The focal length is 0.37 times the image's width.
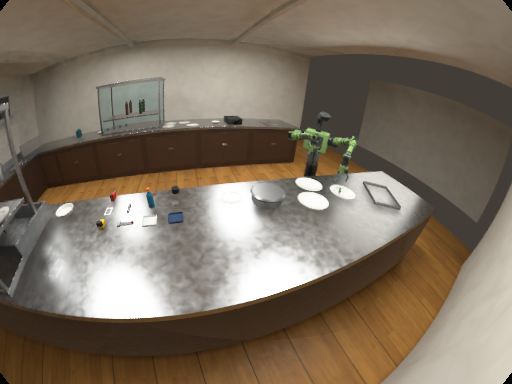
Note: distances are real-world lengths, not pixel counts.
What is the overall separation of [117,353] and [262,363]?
1175mm

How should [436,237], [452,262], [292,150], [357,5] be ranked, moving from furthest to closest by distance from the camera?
[292,150] > [436,237] > [452,262] > [357,5]

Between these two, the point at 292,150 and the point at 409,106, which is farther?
the point at 409,106

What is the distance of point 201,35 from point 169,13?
185.4 centimetres

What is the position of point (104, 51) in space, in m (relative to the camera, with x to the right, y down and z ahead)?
(-4.187, -3.883, 2.942)

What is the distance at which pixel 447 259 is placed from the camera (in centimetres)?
195.2

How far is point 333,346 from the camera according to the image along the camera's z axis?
3.847 ft

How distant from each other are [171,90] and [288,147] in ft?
11.915

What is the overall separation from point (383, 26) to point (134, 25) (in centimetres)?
447.8

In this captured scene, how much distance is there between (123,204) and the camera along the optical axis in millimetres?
1181

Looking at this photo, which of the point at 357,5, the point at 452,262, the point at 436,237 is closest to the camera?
the point at 357,5

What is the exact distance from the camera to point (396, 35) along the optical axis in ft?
5.462

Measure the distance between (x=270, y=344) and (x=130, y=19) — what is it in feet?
16.547

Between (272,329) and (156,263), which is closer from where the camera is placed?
(156,263)

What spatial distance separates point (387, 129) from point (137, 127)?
865.3 cm

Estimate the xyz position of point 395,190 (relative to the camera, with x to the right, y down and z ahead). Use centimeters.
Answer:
(170.9, -1.8, 187.4)

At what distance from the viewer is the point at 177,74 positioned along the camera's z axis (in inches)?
166.64

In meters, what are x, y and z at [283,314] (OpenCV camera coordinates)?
(0.184, 0.820, 1.071)

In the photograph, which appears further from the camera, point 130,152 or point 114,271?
point 130,152

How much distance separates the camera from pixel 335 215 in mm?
1340

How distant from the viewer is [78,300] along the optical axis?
1.649 feet

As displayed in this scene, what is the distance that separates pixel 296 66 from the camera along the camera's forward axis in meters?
5.223

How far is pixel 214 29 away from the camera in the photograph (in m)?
3.176
